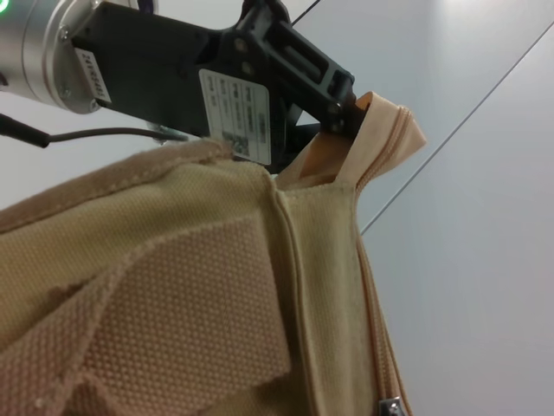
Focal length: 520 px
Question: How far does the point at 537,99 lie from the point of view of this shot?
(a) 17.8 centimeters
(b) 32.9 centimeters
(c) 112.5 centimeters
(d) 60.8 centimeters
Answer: d

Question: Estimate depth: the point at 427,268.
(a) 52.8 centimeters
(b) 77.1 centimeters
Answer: a

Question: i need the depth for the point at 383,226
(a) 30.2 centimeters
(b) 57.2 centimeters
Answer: b

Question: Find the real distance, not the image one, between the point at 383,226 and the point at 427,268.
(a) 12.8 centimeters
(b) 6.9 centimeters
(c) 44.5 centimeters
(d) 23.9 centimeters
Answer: b

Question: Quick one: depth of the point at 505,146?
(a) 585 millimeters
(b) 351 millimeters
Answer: a

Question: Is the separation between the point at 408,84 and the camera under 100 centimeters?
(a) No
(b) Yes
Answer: b

